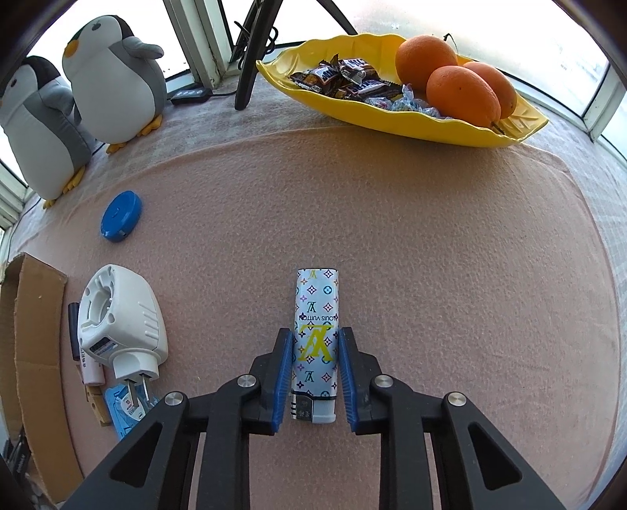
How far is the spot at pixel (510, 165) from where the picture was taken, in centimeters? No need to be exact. Around 16cm.
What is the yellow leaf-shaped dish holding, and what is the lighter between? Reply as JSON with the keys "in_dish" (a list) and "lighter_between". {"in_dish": ["oranges", "wrapped candies"], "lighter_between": "the two gripper fingers"}
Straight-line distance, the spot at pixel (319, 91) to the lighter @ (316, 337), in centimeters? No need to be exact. Around 20cm.
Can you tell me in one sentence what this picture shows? A gripper with blue-padded fingers is positioned around a patterned lighter on a pinkish-brown cloth, with a dish of fruit and candy, penguin figures and a few small items around it.
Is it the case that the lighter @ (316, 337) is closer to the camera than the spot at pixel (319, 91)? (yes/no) Yes.
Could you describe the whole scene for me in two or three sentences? A pinkish-brown cloth covers most of the surface, with a colourful patterned lighter between the gripper's fingers at the front. On the left are two penguin figures, a round blue cap, a white plug adapter and an open cardboard box. At the back, near the windows, a yellow dish holds oranges and wrapped candies.
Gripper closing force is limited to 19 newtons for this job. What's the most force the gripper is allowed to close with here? 19 newtons
